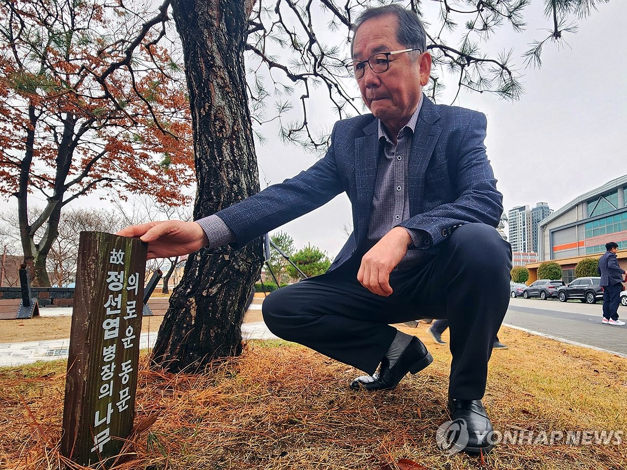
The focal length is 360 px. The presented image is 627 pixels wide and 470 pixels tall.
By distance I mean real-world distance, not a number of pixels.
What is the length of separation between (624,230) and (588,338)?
28.0m

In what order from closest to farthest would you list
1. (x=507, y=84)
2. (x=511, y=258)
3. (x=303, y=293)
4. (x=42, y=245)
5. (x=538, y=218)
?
(x=511, y=258)
(x=303, y=293)
(x=507, y=84)
(x=42, y=245)
(x=538, y=218)

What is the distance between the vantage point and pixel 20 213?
9.21m

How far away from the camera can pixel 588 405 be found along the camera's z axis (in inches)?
59.4

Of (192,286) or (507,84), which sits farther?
(507,84)

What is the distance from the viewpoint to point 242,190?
6.24ft

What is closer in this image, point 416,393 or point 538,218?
point 416,393

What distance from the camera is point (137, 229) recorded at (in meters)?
1.02

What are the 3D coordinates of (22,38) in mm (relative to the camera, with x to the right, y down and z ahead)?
(-2469, -1671, 3019)

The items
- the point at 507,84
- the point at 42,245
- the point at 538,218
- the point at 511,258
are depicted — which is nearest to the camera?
the point at 511,258

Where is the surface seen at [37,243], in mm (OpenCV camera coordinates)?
(-8836, 282, 11373)

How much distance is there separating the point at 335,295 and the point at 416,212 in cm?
42

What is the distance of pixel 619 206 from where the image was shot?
26043 millimetres

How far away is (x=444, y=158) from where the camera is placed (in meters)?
1.27

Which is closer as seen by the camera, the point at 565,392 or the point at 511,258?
the point at 511,258

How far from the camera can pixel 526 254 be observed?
175 feet

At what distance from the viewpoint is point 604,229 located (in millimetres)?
27262

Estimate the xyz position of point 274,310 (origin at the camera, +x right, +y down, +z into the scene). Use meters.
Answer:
(-0.15, 0.29, 1.35)

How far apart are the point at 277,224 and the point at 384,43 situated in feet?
2.46

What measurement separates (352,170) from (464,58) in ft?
7.58

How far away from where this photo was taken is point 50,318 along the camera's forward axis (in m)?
5.25

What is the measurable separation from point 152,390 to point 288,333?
0.65 meters

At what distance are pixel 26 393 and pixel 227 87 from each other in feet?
5.72
